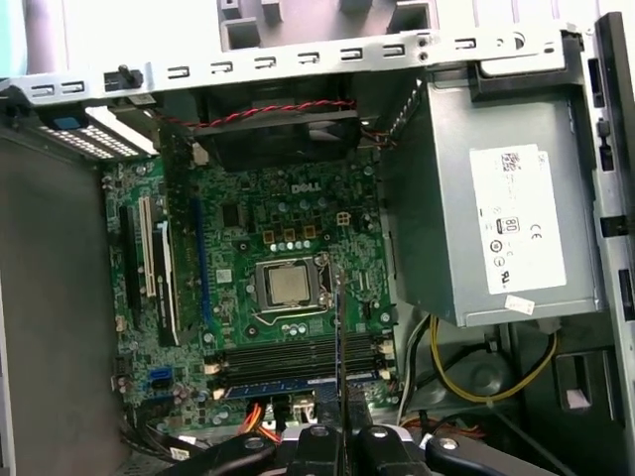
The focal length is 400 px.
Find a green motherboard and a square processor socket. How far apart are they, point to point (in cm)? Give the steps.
Green motherboard: pixel (256, 245), depth ≈ 35.0 cm
Square processor socket: pixel (290, 285), depth ≈ 34.4 cm
Difference in the image plane ≈ 4.6 cm
Depth difference = 35.0 − 34.4 = 0.6 cm
Straight-line distance = √(difference in the image plane² + depth difference²) = √(4.6² + 0.6²) = 4.6 cm
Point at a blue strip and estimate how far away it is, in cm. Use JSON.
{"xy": [205, 299], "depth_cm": 33.8}
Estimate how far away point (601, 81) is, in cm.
20.5
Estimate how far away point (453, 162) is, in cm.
21.3
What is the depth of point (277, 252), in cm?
34.8
